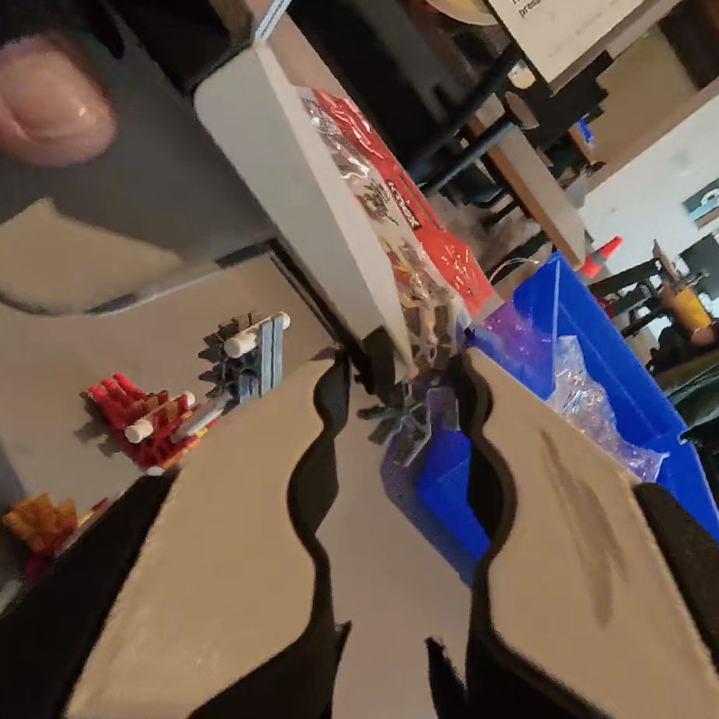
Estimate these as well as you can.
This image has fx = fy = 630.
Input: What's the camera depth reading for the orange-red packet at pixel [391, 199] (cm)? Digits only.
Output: 58.0
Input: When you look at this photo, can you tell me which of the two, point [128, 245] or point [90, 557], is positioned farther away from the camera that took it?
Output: point [128, 245]
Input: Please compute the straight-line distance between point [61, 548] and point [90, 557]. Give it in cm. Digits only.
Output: 11.5
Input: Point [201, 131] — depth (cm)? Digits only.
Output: 10.7
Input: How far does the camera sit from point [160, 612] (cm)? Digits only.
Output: 7.3
